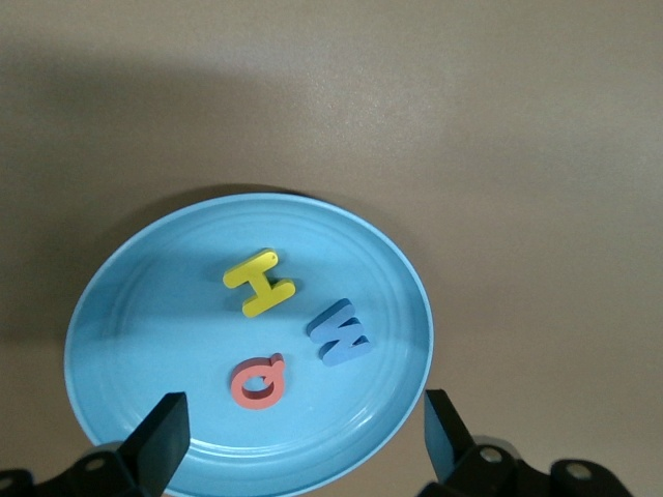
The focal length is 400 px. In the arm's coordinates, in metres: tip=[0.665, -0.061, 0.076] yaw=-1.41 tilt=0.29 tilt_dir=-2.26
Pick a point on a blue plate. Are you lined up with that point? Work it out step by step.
Blue plate: pixel (157, 328)
Going straight down, the gripper lands at: (288, 309)
Offset right in the picture ≈ -0.072 m
Offset up in the picture ≈ -0.003 m
Picture right, in the arm's axes = (cos(yaw), sin(yaw)) = (cos(-1.41), sin(-1.41)) = (0.160, -0.987)
Picture up, in the arm's axes = (-sin(yaw), cos(yaw)) = (0.987, 0.160)
Move = offset right × picture right + offset up × picture up = -0.072 × (0.160, -0.987) + (-0.003) × (0.987, 0.160) = (-0.014, 0.071) m
New position = tip + move = (0.665, -0.061) + (-0.014, 0.071) = (0.651, 0.010) m
Distance to move = √((-0.014)² + 0.071²) = 0.072 m
Lined up (within 0.02 m)? 0.072 ≥ 0.02, so no
